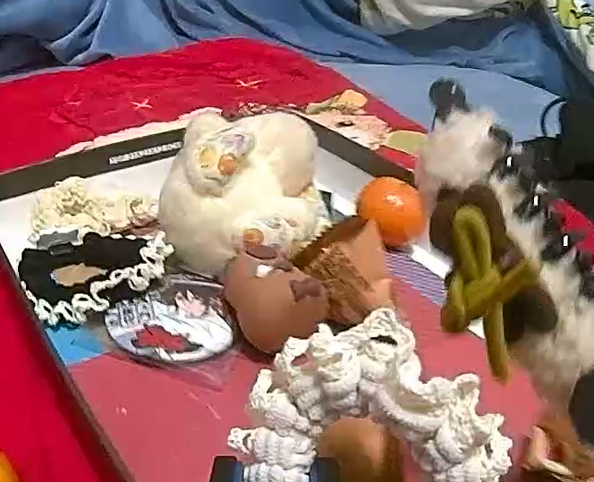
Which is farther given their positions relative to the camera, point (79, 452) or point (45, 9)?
point (45, 9)

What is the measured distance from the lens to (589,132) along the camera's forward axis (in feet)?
1.528

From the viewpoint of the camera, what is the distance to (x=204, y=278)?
0.235 meters

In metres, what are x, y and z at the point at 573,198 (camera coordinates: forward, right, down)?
(0.411, 0.227, -0.042)

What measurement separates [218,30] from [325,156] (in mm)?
424

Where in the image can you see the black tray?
(21, 263)

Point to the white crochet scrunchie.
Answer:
(365,424)

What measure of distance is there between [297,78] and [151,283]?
38.1 cm

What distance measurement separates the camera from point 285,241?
22.5 cm

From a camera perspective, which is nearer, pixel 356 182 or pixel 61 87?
pixel 356 182

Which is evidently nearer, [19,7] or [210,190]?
[210,190]

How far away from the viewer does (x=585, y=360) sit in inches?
3.97

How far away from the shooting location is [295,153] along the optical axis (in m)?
0.266

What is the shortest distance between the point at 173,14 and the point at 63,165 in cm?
47.3

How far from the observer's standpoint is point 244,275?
20.5cm

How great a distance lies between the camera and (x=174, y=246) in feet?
0.759

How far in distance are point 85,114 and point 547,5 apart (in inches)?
31.12

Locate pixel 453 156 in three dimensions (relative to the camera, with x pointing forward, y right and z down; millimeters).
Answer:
(120, 35, -20)

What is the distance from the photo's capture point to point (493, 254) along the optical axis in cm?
11.2
